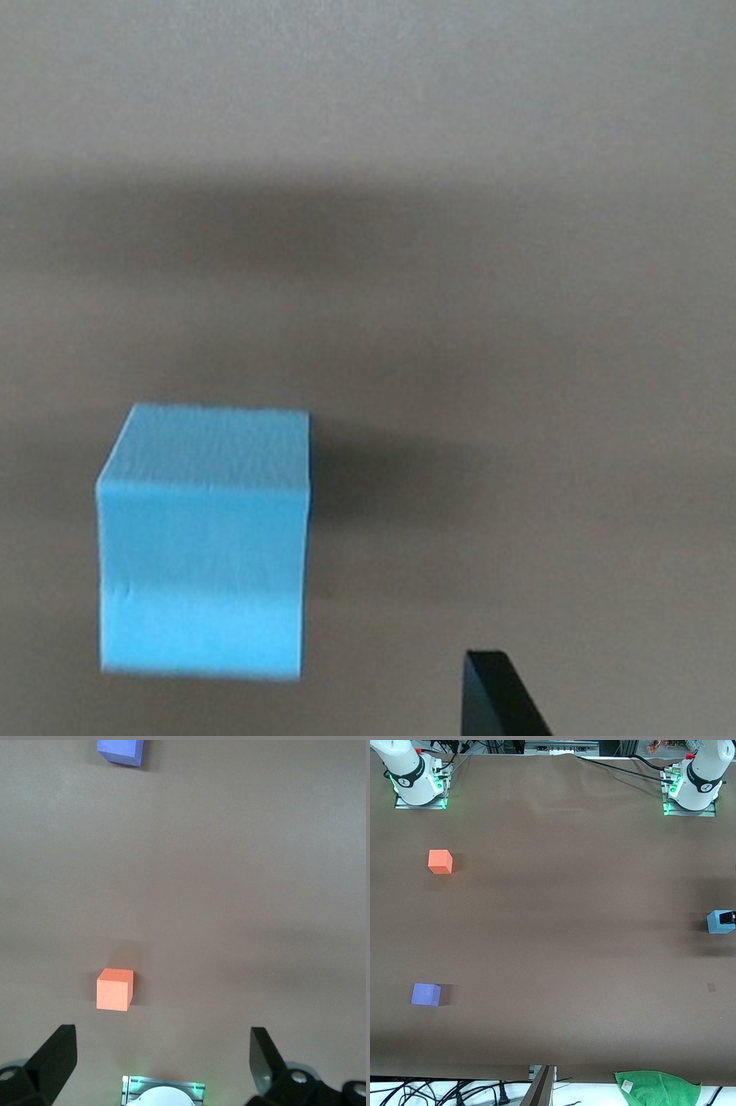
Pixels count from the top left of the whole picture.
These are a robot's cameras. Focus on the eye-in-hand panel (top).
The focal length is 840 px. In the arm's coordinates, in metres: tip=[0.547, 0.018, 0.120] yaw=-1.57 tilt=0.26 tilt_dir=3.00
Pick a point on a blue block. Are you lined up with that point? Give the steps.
Blue block: at (206, 542)
Going straight down, the gripper lands at: (246, 468)
Error right in the picture: about -0.011 m
Error up in the picture: about -0.018 m
Picture right, in the arm's axes = (cos(yaw), sin(yaw)) = (cos(-1.57), sin(-1.57)) = (0.001, -1.000)
Picture up, in the arm's axes = (-sin(yaw), cos(yaw)) = (1.000, 0.001)
Move = error right * picture right + error up * picture up = -0.011 * (0.001, -1.000) + (-0.018) * (1.000, 0.001) = (-0.018, 0.011) m
Target = tip + move = (0.547, 0.018) + (-0.018, 0.011) = (0.529, 0.029) m
Length of the move = sqrt((-0.018)^2 + 0.011^2) = 0.021 m
Lined up (within 0.02 m)? 0.021 >= 0.02, so no
